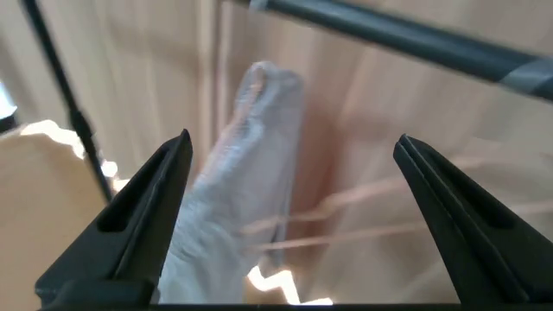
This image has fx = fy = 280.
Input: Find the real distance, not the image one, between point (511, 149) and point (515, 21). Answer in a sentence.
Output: Taking depth into account, point (511, 149) and point (515, 21) are 17.8 cm apart.
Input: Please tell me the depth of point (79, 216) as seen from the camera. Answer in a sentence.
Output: In this image, the depth of point (79, 216) is roughly 108.5 cm.
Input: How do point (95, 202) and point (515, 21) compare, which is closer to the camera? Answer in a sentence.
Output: Of point (95, 202) and point (515, 21), the shallower in depth is point (515, 21).
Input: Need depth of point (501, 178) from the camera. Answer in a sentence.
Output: The depth of point (501, 178) is 40.6 cm.
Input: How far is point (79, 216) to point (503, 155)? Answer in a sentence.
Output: The distance from point (79, 216) to point (503, 155) is 131.0 cm.
